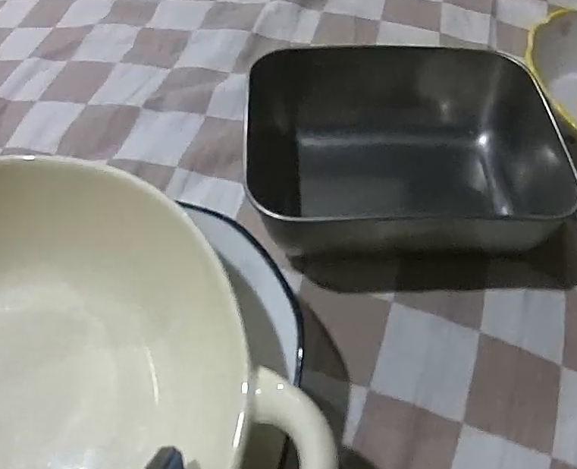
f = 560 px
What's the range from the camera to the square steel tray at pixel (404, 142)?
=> It's about 28.5 cm away.
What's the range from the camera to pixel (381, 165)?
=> It's about 27.7 cm away.
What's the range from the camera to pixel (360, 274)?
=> It's about 23.9 cm away.
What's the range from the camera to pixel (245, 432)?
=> It's about 12.9 cm away.
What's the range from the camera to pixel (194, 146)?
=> It's about 28.9 cm away.
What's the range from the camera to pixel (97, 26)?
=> It's about 36.7 cm away.
